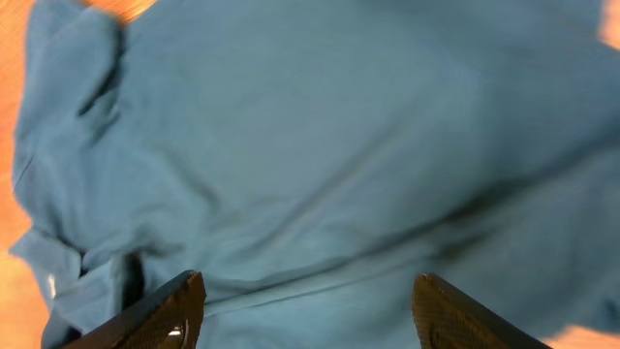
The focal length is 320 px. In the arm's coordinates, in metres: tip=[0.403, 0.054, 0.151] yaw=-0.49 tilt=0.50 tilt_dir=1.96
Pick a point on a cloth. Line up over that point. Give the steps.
Cloth: at (315, 149)
Going straight down, the gripper lands at: (387, 197)
Gap right in the picture ≈ -0.060 m
Gap up in the picture ≈ 0.035 m
Picture right, in the arm's axes = (cos(yaw), sin(yaw)) = (cos(-0.49), sin(-0.49)) = (0.882, -0.471)
Picture up, in the arm's axes = (-sin(yaw), cos(yaw)) = (0.471, 0.882)
Move = gap right × picture right + gap up × picture up = -0.060 × (0.882, -0.471) + 0.035 × (0.471, 0.882) = (-0.036, 0.059) m
New position = tip + move = (0.403, 0.054) + (-0.036, 0.059) = (0.367, 0.113) m
Length of the move = √((-0.036)² + 0.059²) = 0.069 m
Already lined up (within 0.02 m)? 0.069 ≥ 0.02, so no
